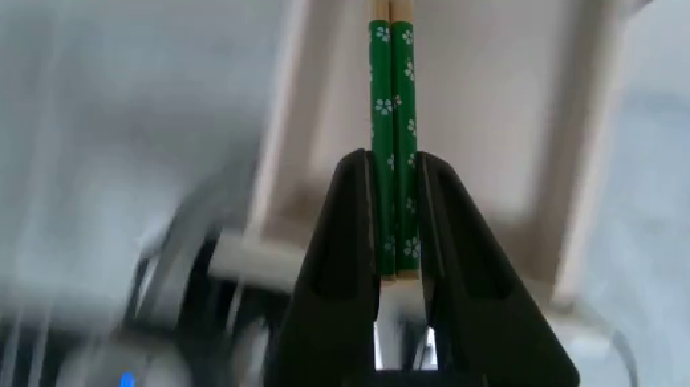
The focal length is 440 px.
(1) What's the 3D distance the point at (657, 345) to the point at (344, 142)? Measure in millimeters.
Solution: 721 millimeters
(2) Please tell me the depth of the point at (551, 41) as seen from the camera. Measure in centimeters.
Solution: 54.8 centimeters
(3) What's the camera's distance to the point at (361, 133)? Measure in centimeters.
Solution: 62.4 centimeters
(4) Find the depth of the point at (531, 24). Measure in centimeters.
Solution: 55.2 centimeters
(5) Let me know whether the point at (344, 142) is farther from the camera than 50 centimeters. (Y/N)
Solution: Y
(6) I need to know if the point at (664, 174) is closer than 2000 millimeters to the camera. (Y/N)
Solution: Y
